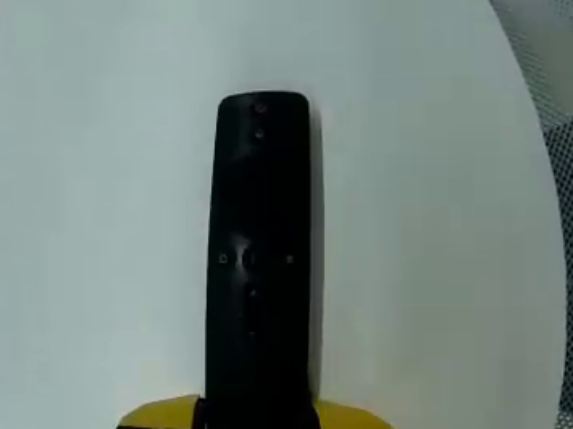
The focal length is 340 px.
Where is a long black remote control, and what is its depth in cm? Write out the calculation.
Location: (259, 255)
Endpoints: (208, 283), (309, 285)
Span in pixels = √((309 − 208)² + (285 − 283)²) = 101 px
Real span ≈ 3.5 cm
Depth = focal length × real span ÷ span in pixels = 340 × 3.5 ÷ 101 = 11.8 cm
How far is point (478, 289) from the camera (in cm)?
12.3
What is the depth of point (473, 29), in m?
0.14
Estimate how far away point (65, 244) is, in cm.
15.2
